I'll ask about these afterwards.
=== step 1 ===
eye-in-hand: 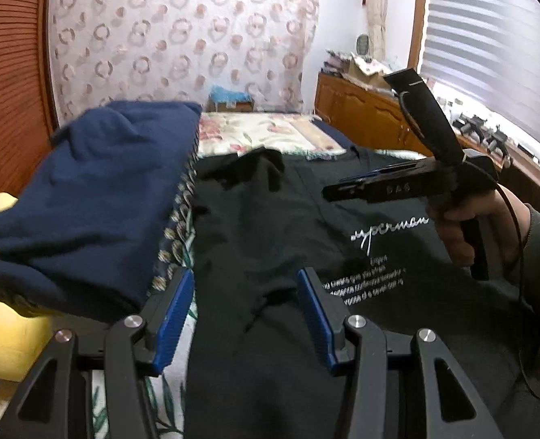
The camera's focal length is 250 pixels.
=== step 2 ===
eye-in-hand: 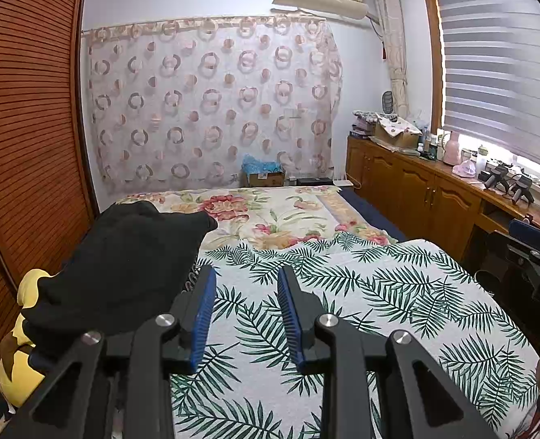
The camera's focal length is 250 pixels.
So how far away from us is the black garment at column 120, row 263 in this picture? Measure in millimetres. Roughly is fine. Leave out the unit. 237
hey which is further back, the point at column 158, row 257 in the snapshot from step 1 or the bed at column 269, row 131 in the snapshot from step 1 bed at column 269, row 131 in the snapshot from step 1
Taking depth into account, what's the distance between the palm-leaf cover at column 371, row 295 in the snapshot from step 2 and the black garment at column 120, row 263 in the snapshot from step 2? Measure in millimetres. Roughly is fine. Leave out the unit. 369
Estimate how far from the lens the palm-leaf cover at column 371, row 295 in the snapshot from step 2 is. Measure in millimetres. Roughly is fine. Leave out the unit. 376
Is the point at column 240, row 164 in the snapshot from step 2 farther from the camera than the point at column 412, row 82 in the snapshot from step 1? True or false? true
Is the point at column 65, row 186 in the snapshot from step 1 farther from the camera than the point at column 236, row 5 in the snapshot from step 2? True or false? false
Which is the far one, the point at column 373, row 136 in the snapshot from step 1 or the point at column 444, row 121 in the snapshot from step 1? point at column 373, row 136 in the snapshot from step 1
